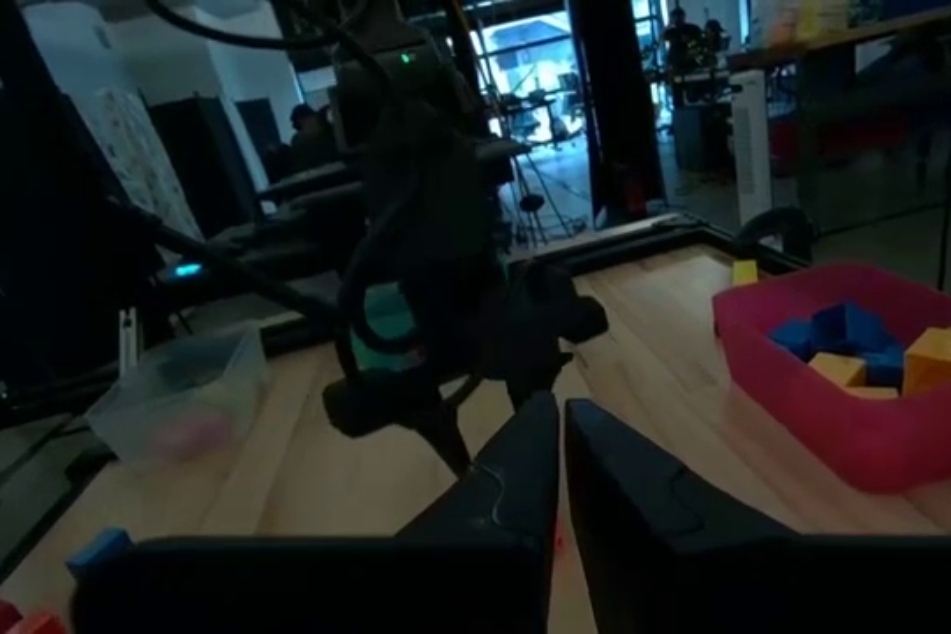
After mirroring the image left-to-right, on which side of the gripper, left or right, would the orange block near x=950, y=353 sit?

left

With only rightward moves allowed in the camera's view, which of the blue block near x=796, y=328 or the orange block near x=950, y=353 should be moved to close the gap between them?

the blue block

